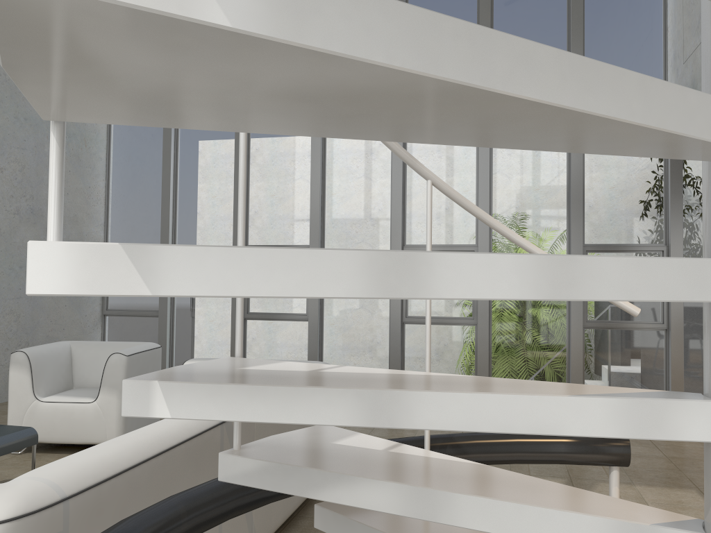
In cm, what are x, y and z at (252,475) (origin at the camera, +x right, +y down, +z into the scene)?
(-21, 43, 127)

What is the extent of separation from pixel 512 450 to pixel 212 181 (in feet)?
19.5

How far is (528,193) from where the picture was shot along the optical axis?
639cm

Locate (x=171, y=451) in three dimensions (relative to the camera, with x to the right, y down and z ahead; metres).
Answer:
(-0.54, 0.55, 1.81)

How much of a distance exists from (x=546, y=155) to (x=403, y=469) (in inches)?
225

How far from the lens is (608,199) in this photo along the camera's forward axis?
245 inches

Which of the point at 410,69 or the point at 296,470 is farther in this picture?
the point at 296,470

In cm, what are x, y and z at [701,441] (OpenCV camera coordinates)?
(49, 25, 88)

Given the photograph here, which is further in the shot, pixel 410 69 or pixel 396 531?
pixel 396 531

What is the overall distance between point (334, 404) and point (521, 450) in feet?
3.84

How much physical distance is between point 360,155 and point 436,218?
1.10 meters

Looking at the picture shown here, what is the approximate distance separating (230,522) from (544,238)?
4922 millimetres

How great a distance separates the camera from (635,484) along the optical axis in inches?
145

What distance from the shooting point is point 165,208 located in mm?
7212

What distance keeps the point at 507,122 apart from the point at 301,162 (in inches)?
253

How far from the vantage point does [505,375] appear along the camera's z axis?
638 centimetres

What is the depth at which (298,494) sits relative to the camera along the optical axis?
1215 mm

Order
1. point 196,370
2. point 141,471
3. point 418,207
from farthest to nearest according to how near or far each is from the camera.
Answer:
point 418,207 → point 141,471 → point 196,370

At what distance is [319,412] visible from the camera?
0.95m

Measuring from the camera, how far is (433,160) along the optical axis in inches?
261

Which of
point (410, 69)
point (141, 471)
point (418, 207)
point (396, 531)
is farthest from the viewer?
point (418, 207)

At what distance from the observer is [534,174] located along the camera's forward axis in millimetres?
6387

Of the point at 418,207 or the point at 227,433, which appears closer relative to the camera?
the point at 227,433
